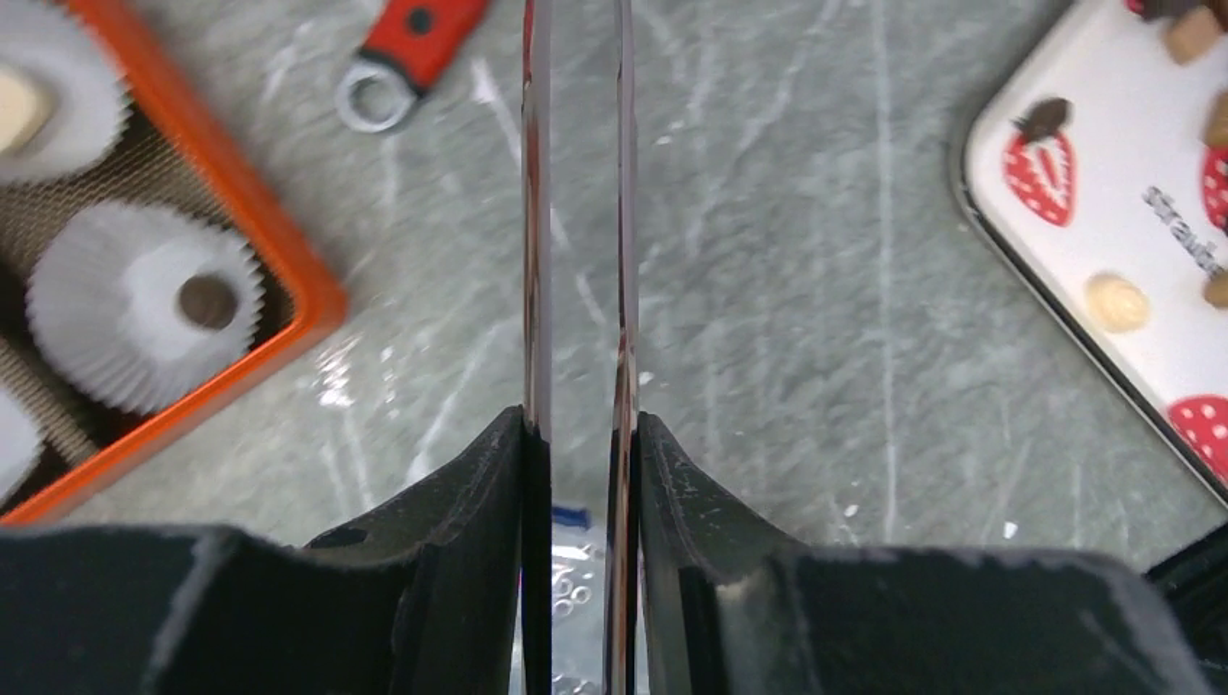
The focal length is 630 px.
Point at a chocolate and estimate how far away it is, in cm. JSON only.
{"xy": [206, 296], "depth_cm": 27.0}
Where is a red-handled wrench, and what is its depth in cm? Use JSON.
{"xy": [407, 51], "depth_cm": 27.9}
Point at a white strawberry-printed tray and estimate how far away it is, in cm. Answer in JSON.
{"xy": [1094, 173], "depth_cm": 36.0}
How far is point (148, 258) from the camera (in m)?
0.270
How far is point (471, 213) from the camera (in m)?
0.303
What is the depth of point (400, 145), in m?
0.296
